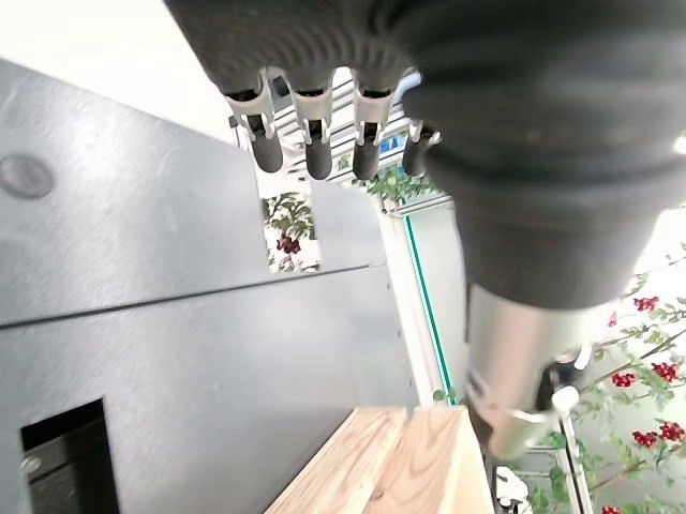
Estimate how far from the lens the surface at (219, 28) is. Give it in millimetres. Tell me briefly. 69 millimeters from the camera.
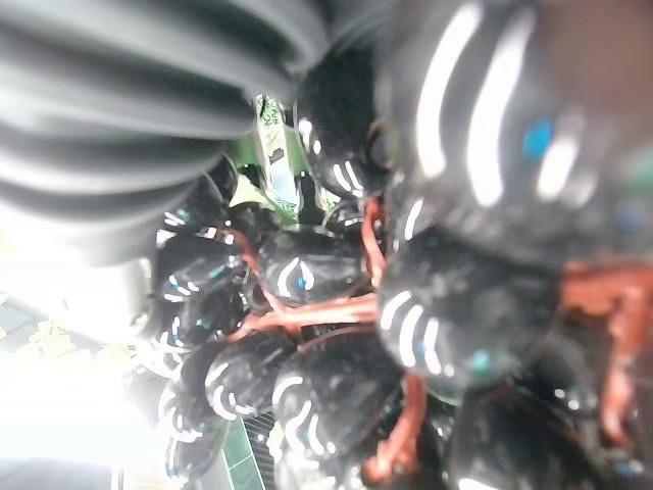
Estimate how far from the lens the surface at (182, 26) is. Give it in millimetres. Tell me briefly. 44 millimeters from the camera.
